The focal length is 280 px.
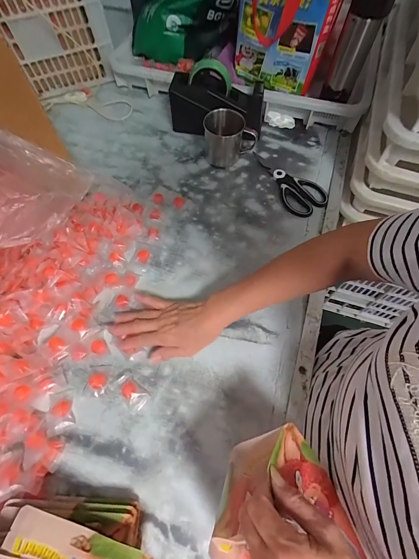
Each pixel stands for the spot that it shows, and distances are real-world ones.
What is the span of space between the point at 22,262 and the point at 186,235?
27.7 cm

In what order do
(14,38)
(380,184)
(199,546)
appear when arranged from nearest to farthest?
1. (199,546)
2. (380,184)
3. (14,38)

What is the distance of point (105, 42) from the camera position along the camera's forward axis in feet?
2.161

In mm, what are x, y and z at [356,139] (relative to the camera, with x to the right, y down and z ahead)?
(342, -327, 643)

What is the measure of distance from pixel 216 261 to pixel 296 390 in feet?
0.805

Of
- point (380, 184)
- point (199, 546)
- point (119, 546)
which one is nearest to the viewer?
point (119, 546)

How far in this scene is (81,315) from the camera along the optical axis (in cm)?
43.5

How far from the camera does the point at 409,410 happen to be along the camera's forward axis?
0.723 feet

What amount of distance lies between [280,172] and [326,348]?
359mm

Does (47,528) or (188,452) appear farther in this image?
(188,452)

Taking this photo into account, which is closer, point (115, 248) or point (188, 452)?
point (188, 452)

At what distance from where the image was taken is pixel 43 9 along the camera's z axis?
576 millimetres

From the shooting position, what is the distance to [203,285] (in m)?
0.475

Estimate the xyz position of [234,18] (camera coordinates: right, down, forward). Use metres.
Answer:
(0.059, -0.624, 0.659)

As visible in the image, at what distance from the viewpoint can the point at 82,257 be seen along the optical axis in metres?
0.461

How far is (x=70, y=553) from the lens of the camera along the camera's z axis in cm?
28.2

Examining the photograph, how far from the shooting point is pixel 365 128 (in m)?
0.599

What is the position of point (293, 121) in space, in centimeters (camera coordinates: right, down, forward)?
(19.8, -37.2, 64.7)

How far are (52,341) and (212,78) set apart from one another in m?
0.579

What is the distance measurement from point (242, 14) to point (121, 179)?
0.392 m

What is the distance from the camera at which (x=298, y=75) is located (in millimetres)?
582

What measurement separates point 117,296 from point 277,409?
30.1 cm

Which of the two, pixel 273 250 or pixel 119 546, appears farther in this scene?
pixel 273 250
